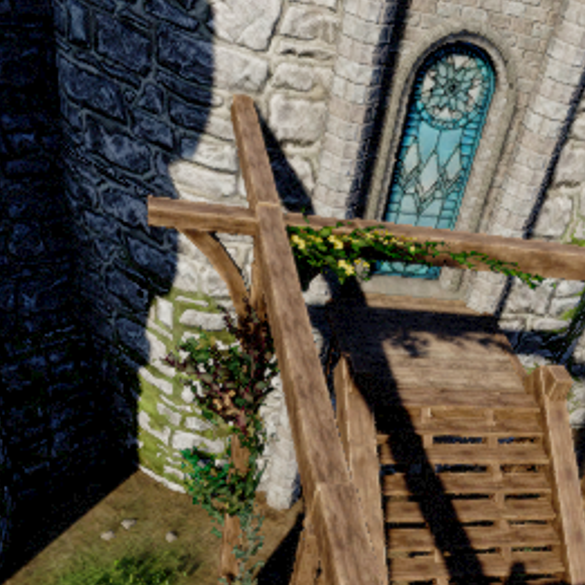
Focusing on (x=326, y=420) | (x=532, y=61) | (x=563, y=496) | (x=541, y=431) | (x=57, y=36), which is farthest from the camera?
(x=57, y=36)

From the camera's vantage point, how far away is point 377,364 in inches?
418

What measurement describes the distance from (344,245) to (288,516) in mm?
8018

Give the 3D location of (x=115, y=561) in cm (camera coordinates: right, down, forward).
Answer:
(-316, 485, 1278)

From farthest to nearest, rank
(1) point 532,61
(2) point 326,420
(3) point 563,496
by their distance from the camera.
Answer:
(1) point 532,61, (3) point 563,496, (2) point 326,420

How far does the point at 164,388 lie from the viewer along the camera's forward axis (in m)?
13.6

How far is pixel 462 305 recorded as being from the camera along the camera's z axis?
41.1 feet

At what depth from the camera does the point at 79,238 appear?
13.5 m

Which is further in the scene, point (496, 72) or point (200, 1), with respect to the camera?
point (496, 72)

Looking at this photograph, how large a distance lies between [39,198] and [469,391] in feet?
25.6

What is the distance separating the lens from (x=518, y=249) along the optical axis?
27.0ft

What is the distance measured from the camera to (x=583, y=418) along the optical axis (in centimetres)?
1762

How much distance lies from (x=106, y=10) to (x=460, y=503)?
324 inches

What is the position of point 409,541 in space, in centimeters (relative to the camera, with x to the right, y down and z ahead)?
(150, 322, 879)

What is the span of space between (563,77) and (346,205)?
3515 millimetres

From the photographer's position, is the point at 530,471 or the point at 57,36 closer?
the point at 530,471

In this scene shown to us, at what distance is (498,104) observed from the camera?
36.6 feet

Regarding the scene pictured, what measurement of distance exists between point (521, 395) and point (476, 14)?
5.22m

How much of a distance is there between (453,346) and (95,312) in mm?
6672

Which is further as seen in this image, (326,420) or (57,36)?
(57,36)

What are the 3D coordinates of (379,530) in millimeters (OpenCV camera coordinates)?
(1089, 2984, 8595)

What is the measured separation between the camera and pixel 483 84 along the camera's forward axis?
11204 millimetres

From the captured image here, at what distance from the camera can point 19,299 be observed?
13366 millimetres
